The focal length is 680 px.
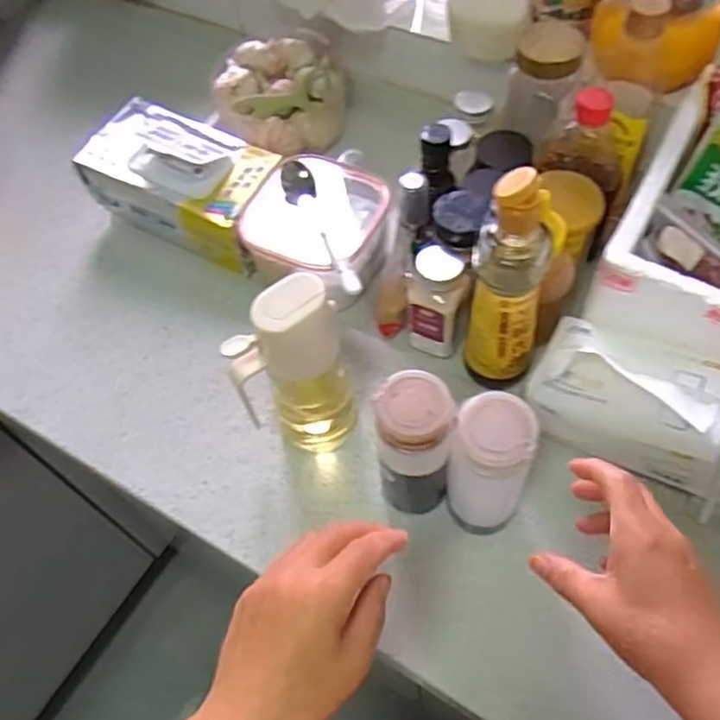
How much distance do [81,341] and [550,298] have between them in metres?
0.495

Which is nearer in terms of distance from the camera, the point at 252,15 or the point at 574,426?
the point at 574,426

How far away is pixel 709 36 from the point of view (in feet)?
2.202

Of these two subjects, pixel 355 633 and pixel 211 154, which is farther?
pixel 211 154

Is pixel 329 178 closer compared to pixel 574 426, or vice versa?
pixel 574 426

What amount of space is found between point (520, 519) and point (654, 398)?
16.1cm

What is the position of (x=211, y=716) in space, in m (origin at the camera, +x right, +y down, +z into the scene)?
(-0.072, 0.173, 0.332)

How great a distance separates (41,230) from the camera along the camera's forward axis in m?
0.827

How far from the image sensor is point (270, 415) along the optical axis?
0.683 metres

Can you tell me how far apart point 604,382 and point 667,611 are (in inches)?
9.30

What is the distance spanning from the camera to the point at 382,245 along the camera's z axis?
0.731m

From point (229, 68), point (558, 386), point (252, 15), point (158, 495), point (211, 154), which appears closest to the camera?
point (558, 386)

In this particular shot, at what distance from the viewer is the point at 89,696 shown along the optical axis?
1.324m

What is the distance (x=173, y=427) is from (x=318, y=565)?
1.215 feet

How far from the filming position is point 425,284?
63.3 centimetres

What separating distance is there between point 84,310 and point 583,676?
0.627m

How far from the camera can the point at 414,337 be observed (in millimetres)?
691

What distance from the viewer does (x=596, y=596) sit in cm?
39.2

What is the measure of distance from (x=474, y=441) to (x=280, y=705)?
222mm

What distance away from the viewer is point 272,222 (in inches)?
27.12

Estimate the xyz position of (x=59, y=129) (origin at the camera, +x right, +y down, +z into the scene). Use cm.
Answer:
(-38.9, -29.9, 88.5)

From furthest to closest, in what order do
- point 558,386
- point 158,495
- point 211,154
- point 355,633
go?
point 211,154 → point 158,495 → point 558,386 → point 355,633

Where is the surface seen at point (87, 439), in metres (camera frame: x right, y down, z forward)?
(-0.273, 0.080, 0.685)
